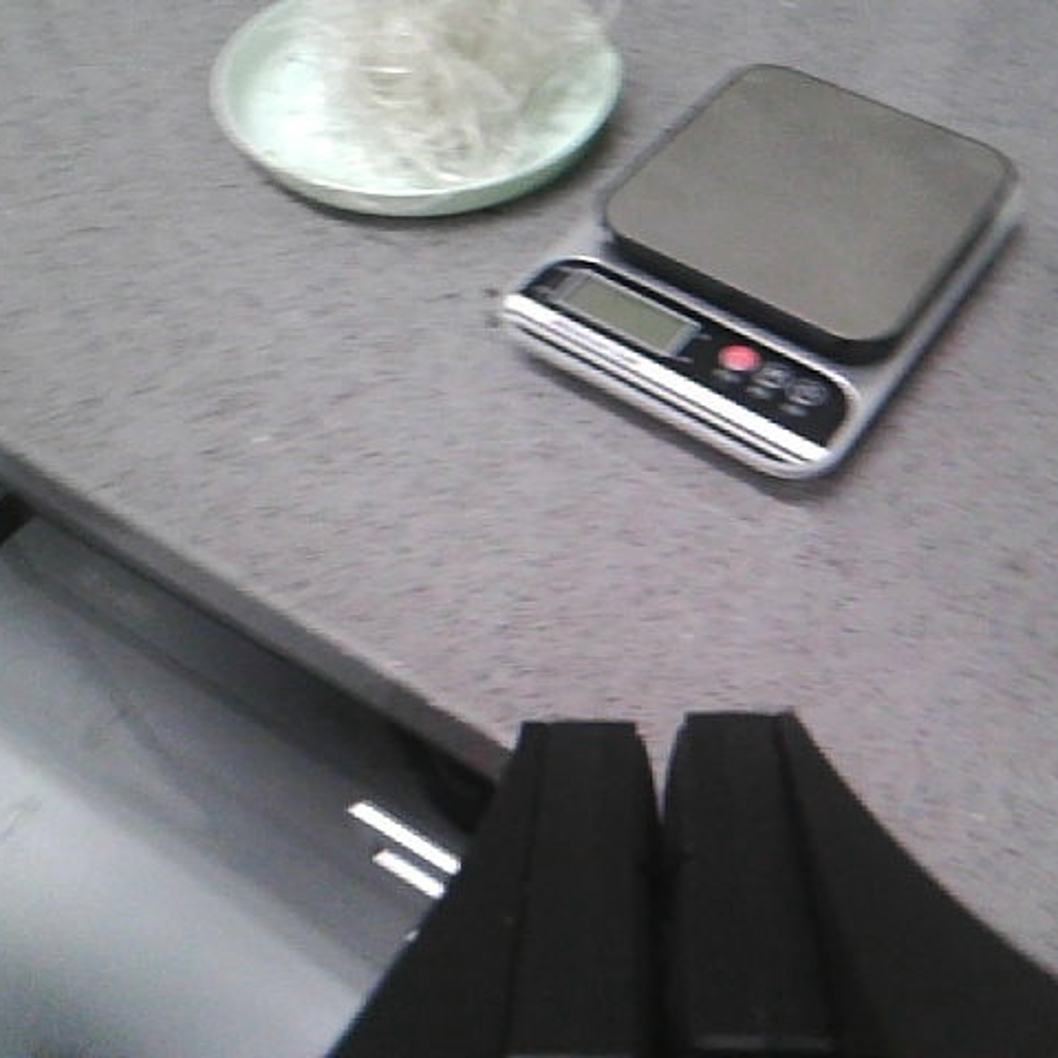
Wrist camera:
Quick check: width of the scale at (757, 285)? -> roughly 14.2 centimeters
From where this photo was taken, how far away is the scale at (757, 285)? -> Around 41.4 centimeters.
